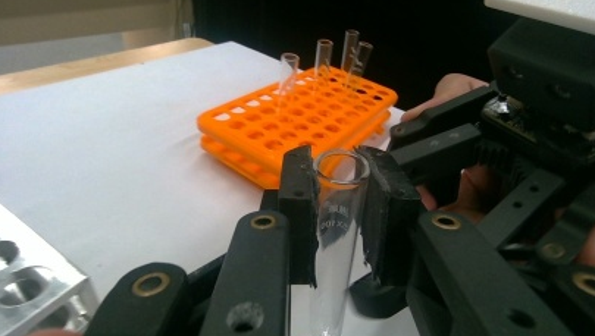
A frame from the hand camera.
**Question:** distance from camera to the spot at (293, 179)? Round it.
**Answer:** 9 centimeters

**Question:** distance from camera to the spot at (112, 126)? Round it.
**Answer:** 35 centimeters

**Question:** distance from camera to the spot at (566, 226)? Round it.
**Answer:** 10 centimeters

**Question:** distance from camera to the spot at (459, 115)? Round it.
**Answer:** 15 centimeters

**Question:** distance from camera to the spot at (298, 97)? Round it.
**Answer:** 37 centimeters

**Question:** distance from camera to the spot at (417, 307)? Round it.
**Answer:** 7 centimeters

